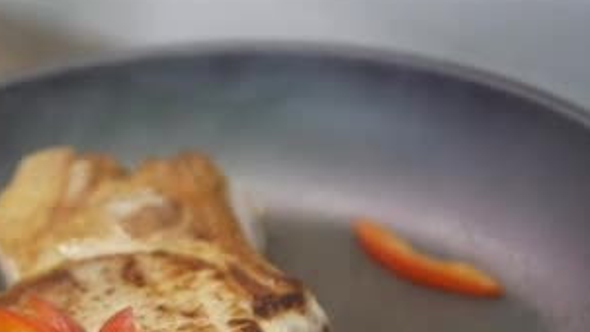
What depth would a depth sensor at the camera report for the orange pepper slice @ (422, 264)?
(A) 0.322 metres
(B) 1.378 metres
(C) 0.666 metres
(C) 0.666 metres
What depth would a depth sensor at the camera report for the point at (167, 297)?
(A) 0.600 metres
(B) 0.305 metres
(A) 0.600 metres
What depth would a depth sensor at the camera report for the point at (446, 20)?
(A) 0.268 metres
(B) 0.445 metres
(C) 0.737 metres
(C) 0.737 metres
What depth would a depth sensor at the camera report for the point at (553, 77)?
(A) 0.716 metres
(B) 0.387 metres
(A) 0.716 metres
